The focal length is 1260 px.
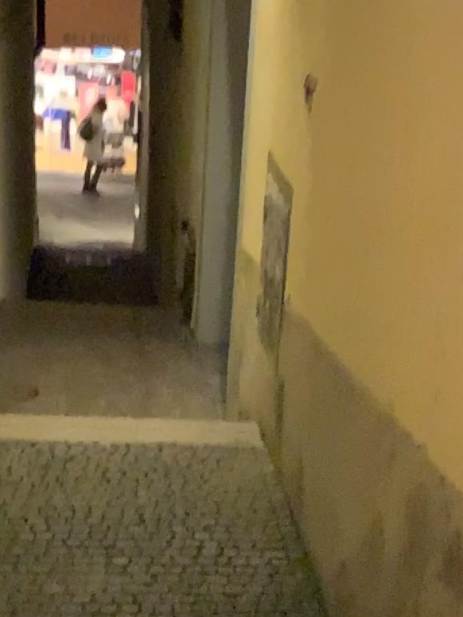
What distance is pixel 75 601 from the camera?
3.97 metres

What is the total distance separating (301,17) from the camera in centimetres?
491

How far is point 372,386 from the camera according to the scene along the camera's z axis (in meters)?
3.38

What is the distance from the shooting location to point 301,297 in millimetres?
4595

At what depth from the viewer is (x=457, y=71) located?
8.85 ft

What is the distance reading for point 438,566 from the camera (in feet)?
8.78

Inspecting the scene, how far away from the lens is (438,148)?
2830 millimetres

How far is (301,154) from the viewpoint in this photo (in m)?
4.78

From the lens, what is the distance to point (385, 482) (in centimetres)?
318
